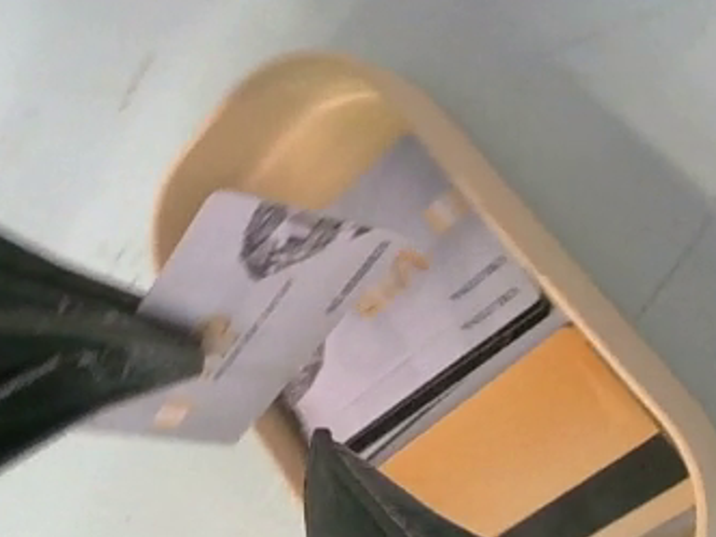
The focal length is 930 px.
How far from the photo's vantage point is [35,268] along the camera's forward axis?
0.197 meters

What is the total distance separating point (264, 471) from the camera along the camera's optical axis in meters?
0.343

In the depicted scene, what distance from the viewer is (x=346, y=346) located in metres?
0.294

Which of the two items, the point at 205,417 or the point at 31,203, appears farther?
the point at 31,203

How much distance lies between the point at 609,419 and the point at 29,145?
27.2 cm

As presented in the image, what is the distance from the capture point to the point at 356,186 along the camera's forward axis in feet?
0.964

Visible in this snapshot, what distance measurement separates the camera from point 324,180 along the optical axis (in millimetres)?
326

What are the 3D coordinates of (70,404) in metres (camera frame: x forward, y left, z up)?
(0.211, 0.068, -0.032)

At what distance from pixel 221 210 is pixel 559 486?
12.4cm

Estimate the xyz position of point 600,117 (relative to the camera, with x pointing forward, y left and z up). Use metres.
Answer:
(0.290, -0.066, 0.042)

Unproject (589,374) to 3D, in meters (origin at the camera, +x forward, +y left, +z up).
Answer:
(0.260, -0.058, -0.028)

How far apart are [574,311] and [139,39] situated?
0.212 m

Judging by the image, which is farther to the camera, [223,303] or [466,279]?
[466,279]

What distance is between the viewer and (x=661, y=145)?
28.3cm

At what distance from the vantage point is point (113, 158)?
378 millimetres

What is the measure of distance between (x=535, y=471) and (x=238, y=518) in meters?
0.130

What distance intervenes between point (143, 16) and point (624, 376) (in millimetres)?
233

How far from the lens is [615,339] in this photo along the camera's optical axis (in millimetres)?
255

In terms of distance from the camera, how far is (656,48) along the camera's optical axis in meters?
0.284

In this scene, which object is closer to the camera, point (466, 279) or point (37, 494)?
point (466, 279)

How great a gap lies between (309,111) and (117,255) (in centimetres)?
10.7

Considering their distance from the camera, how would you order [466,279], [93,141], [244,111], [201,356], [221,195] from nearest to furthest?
[221,195]
[201,356]
[466,279]
[244,111]
[93,141]

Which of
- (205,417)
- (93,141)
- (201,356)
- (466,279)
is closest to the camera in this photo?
(201,356)
